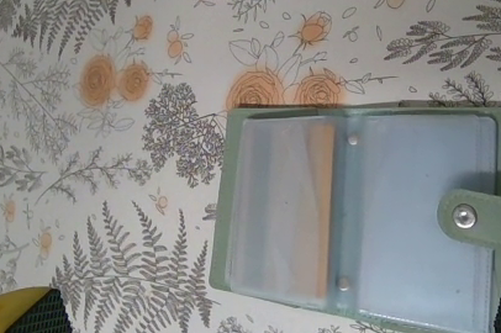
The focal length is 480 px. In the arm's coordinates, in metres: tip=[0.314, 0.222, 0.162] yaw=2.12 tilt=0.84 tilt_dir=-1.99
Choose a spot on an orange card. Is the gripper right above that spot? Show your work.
Orange card: at (314, 209)
Where the gripper would land: (450, 261)
Error right in the image ≈ -0.063 m
Error up in the image ≈ 0.024 m
Image right, in the arm's axes = (cos(yaw), sin(yaw)) = (cos(2.12), sin(2.12)) = (-0.522, 0.853)
Image up, in the arm's axes = (-sin(yaw), cos(yaw)) = (-0.853, -0.522)
Move = error right * image right + error up * image up = -0.063 * (-0.522, 0.853) + 0.024 * (-0.853, -0.522) = (0.012, -0.066) m
Target = tip + move = (0.314, 0.222) + (0.012, -0.066) = (0.326, 0.156) m
Length of the move = sqrt(0.012^2 + (-0.066)^2) = 0.067 m
Lined up (within 0.02 m)? 0.067 >= 0.02, so no
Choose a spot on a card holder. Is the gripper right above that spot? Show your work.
Card holder: at (409, 222)
Where the gripper would land: (450, 261)
Error right in the image ≈ -0.017 m
Error up in the image ≈ 0.016 m
Image right, in the arm's axes = (cos(yaw), sin(yaw)) = (cos(2.12), sin(2.12)) = (-0.522, 0.853)
Image up, in the arm's axes = (-sin(yaw), cos(yaw)) = (-0.853, -0.522)
Move = error right * image right + error up * image up = -0.017 * (-0.522, 0.853) + 0.016 * (-0.853, -0.522) = (-0.005, -0.023) m
Target = tip + move = (0.314, 0.222) + (-0.005, -0.023) = (0.309, 0.199) m
Length of the move = sqrt((-0.005)^2 + (-0.023)^2) = 0.024 m
Lined up (within 0.02 m)? 0.024 >= 0.02, so no
